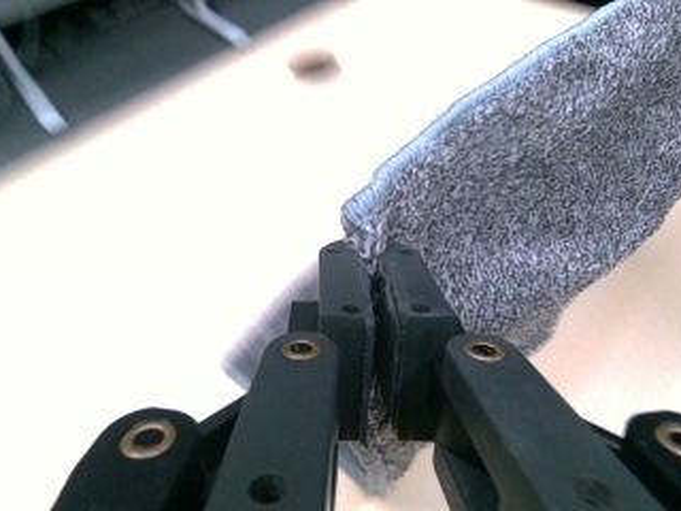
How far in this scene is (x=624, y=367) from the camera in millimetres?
251

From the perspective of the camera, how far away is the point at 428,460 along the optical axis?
0.227 metres

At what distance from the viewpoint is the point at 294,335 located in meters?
0.078

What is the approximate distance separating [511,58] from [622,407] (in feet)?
1.116

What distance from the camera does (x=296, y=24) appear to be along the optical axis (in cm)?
52.2

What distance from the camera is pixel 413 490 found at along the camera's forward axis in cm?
22.0

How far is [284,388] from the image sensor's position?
6.5 cm

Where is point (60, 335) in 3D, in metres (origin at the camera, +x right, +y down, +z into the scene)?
(-0.176, 0.050, 0.283)

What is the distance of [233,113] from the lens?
41.9cm

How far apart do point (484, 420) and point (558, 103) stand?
0.129m

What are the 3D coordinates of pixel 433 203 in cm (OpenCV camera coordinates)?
(2.8, -1.6, 14.2)

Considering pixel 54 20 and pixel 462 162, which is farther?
pixel 54 20

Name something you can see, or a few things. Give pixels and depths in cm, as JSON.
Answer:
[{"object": "grey towel", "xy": [554, 182], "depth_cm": 17.0}]

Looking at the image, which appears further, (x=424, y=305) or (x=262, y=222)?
(x=262, y=222)

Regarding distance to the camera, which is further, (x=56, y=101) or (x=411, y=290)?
(x=56, y=101)

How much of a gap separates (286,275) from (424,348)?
0.743ft

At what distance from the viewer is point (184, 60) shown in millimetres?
1774

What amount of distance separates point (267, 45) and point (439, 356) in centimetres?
49.1
